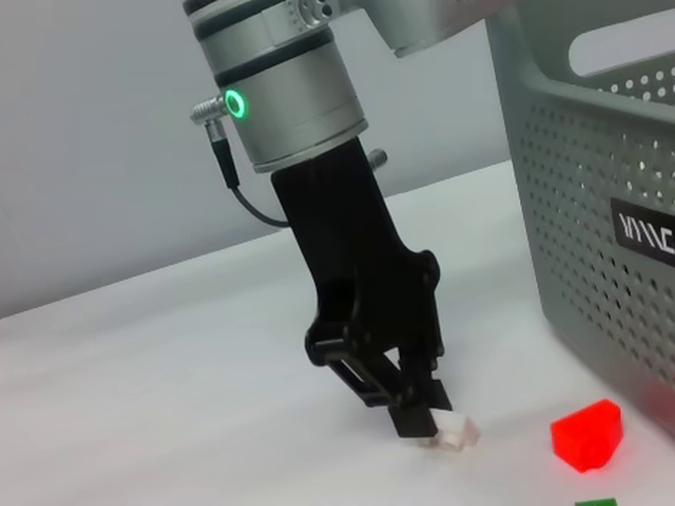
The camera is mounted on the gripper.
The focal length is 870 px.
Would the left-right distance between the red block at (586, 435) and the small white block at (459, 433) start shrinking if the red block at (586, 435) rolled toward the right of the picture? no
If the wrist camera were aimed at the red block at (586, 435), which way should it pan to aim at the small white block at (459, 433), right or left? left
